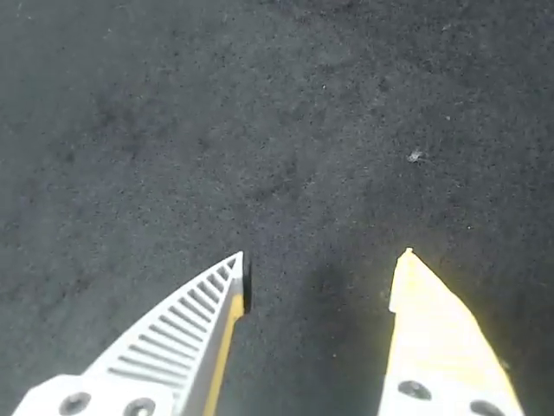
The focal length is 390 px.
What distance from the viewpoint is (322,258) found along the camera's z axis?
167mm

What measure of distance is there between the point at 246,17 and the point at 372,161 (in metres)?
0.100

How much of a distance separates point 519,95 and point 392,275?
3.95 inches

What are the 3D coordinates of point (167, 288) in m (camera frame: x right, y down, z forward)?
(-0.043, 0.037, 0.171)

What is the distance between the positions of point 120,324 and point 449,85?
181 mm

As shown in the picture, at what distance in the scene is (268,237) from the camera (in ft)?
0.565

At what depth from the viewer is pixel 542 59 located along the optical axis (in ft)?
0.593

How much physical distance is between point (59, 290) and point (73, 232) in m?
0.026

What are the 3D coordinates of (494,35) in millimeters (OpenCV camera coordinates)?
(107, -79, 186)

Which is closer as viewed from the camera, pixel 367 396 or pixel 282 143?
pixel 367 396

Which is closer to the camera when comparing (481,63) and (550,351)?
(550,351)

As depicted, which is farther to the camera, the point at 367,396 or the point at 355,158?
the point at 355,158

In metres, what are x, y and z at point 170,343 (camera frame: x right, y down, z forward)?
(-0.022, 0.031, 0.088)

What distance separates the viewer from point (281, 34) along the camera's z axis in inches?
7.80

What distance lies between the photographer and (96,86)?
20.1 cm

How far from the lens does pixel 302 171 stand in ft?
0.586

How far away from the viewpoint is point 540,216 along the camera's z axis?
0.535ft

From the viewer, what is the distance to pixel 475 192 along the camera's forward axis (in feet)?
0.551

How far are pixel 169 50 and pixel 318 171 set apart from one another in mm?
100

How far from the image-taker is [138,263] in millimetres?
176

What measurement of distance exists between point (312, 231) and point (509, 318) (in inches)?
3.29
